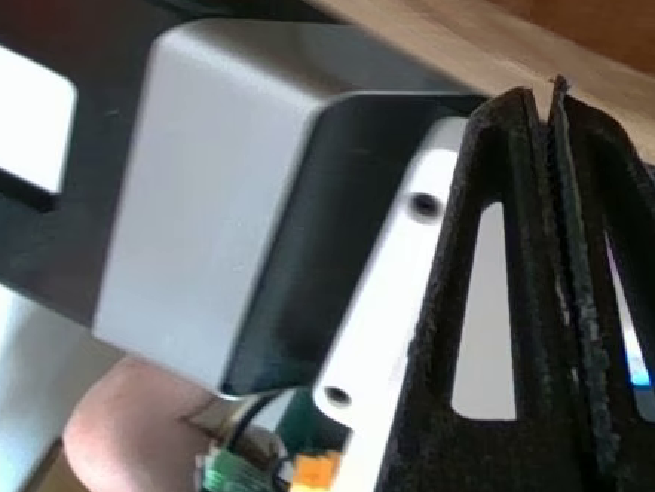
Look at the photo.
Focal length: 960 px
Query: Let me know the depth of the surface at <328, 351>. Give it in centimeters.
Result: About 36 cm.
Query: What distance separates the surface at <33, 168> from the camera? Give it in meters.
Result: About 0.35 m.
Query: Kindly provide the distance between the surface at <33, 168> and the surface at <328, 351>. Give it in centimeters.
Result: About 12 cm.
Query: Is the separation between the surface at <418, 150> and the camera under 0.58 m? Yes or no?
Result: Yes.
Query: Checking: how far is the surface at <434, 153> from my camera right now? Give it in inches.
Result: About 11 in.
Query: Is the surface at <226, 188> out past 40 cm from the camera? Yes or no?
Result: No.
